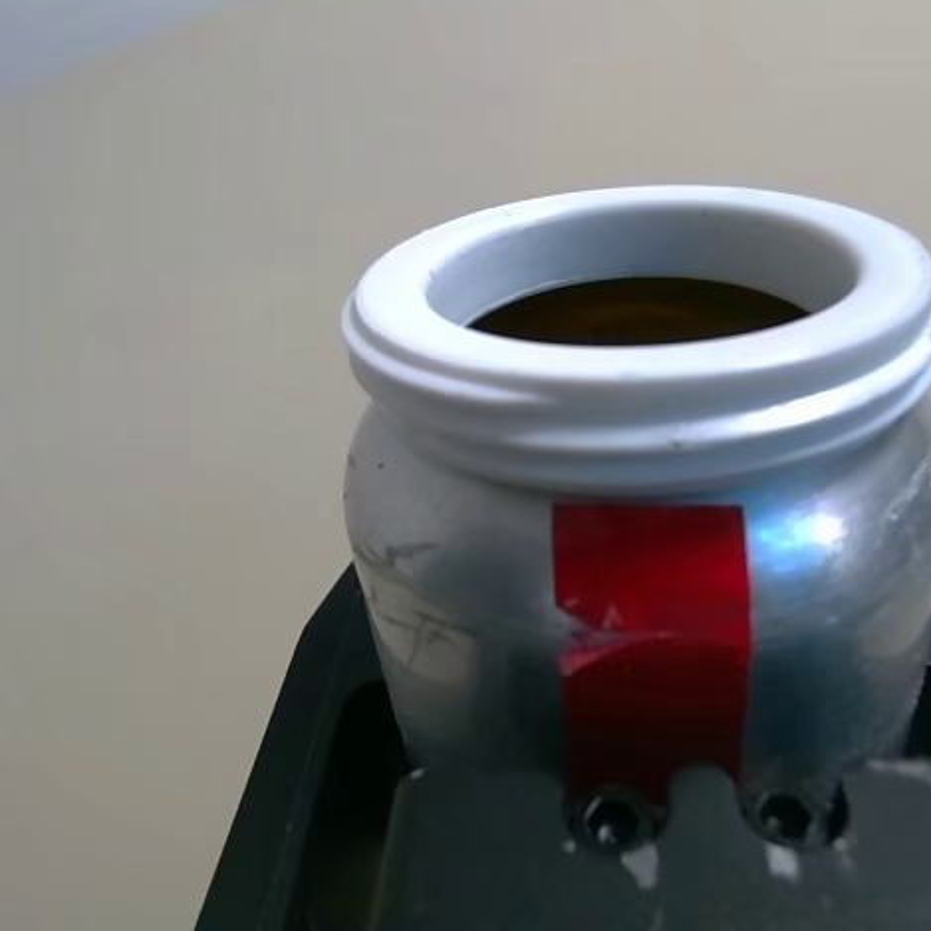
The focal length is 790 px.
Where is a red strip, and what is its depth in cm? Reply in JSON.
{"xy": [654, 578], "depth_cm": 6.0}
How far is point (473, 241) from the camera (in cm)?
8.0
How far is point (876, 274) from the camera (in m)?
0.069
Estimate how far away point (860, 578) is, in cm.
6.4
